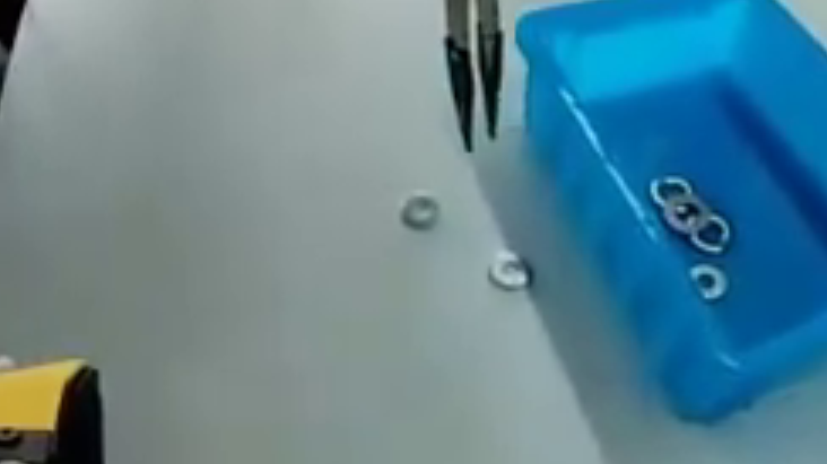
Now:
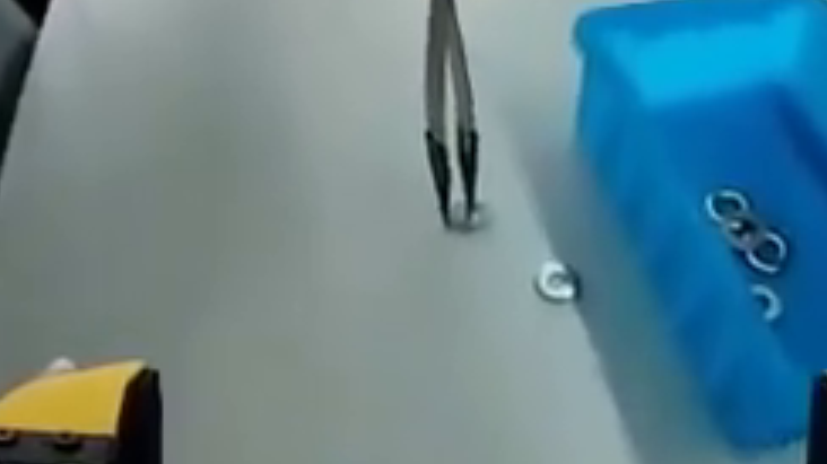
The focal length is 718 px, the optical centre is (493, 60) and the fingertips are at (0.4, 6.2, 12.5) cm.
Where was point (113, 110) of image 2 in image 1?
[86, 130]
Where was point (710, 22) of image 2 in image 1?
[650, 17]
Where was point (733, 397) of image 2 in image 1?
[679, 372]
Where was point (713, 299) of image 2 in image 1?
[658, 280]
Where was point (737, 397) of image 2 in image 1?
[683, 372]
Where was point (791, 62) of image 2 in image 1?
[731, 52]
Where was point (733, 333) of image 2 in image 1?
[679, 311]
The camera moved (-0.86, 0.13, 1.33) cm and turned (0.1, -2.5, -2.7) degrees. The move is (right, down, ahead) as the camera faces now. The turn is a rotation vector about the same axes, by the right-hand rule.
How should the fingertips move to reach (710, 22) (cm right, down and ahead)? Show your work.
In image 1: (650, 17)
Lens distortion: too large to triangulate
Depth ≈ 28.8 cm
Right of the camera ≈ 9.0 cm
Down from the camera ≈ -1.6 cm
From the fingertips = (right, down, depth) - fingertips = (9.0, -1.6, 28.8) - (0.4, 6.2, 12.5) = (8.6, -7.8, 16.3) cm
Between the fingers? no
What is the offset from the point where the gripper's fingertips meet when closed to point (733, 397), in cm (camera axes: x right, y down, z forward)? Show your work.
In image 1: (679, 372)
Lens distortion: too large to triangulate
Depth ≈ 18.5 cm
Right of the camera ≈ 7.0 cm
Down from the camera ≈ 9.9 cm
From the fingertips = (right, down, depth) - fingertips = (7.0, 9.9, 18.5) - (0.4, 6.2, 12.5) = (6.6, 3.7, 6.0) cm
Between the fingers? no
